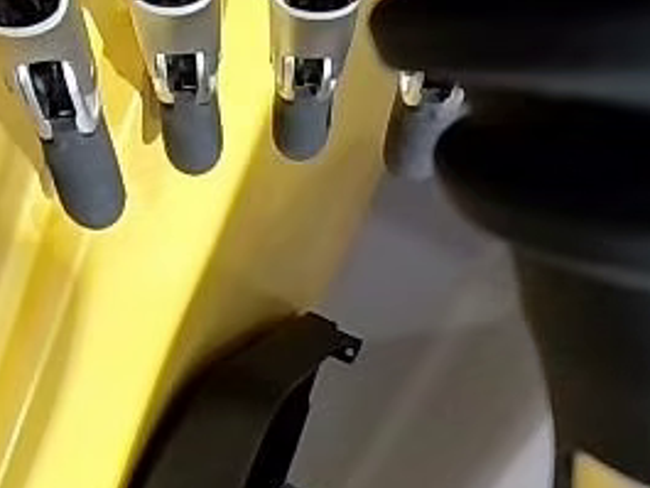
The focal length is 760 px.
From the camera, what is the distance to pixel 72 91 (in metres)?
0.13

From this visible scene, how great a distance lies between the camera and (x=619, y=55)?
2.00 inches

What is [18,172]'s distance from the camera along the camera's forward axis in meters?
0.14

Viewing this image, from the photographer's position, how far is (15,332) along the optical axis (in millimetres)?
150

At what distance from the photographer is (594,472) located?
2.56 inches

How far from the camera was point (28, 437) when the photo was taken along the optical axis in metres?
0.17

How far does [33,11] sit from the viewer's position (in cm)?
11.1

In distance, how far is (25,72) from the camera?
0.12 m

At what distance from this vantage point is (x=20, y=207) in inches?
5.46

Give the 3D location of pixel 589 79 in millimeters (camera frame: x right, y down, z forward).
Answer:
(16, -10, 52)

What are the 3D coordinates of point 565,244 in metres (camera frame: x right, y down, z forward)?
(0.017, 0.000, 0.057)

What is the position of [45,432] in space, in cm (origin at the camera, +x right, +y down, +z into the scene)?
(-6.8, 4.6, 17.6)
